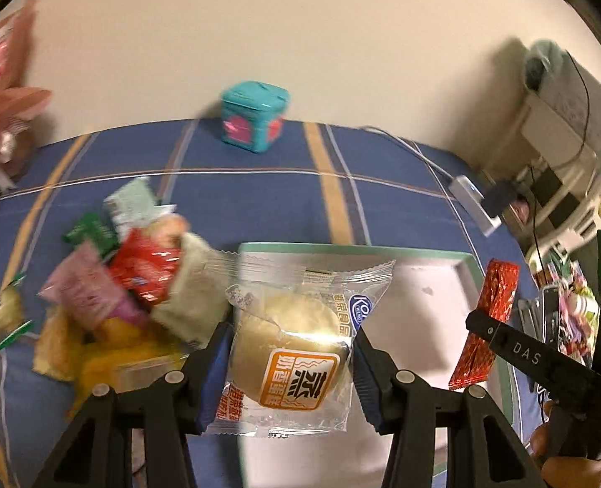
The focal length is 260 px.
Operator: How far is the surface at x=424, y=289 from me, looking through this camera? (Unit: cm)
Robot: 27.2 cm.
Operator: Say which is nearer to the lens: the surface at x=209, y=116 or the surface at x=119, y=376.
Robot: The surface at x=119, y=376.
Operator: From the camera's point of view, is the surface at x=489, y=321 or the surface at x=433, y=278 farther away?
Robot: The surface at x=433, y=278.
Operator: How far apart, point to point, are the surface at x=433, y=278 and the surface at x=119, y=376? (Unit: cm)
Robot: 32.9 cm.
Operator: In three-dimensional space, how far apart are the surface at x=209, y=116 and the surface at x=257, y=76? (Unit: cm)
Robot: 10.9 cm.
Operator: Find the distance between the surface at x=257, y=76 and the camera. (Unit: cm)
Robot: 35.5 cm.
